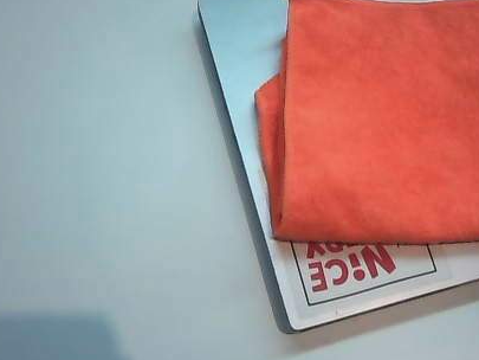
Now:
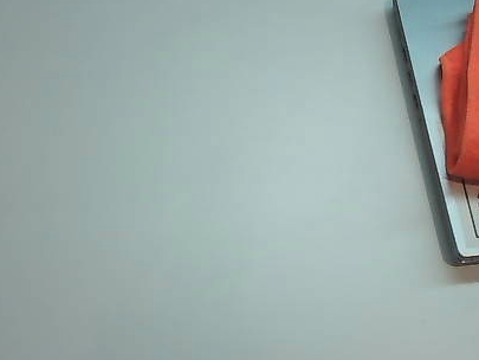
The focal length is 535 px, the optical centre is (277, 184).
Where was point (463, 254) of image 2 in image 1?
[295, 327]
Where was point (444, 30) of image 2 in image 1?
[257, 55]
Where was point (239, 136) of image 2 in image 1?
[25, 201]
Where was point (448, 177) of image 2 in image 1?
[275, 237]
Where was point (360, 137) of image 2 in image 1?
[176, 189]
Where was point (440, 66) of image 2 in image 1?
[255, 104]
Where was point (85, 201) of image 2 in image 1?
out of view
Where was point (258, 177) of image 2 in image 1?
[54, 252]
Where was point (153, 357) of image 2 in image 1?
out of view
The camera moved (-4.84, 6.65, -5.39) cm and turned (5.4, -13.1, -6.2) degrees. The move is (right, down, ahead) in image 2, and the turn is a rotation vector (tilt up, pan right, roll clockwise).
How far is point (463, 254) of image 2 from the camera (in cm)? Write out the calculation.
Match in image 1: (295, 327)
Lens distortion: small
With the camera's turn undone = (295, 327) rotated by (-5.4, 13.1, 6.2) degrees = (403, 396)
Parallax in y = 396 - 254 = 142 px
Pixels from centre = 396 - 184 = 212 px
Depth = (focal length · move down - pixels from centre · move ahead) / parallax = (535 · 6.65 - 212 · (-5.39)) / 142 = (3557.75 - (-1142.68)) / 142 = 4700.43 / 142 = 33.1 cm
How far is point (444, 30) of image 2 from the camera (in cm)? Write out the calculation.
Match in image 1: (257, 55)
Lens distortion: small
With the camera's turn undone = (257, 55) rotated by (-5.4, 13.1, 6.2) degrees = (391, 111)
Parallax in y = 111 - 30 = 81 px
Pixels from centre = 111 - 184 = -73 px
Depth = (focal length · move down - pixels from centre · move ahead) / parallax = (535 · 6.65 - (-73) · (-5.39)) / 81 = (3557.75 - 393.47) / 81 = 3164.28 / 81 = 39.1 cm
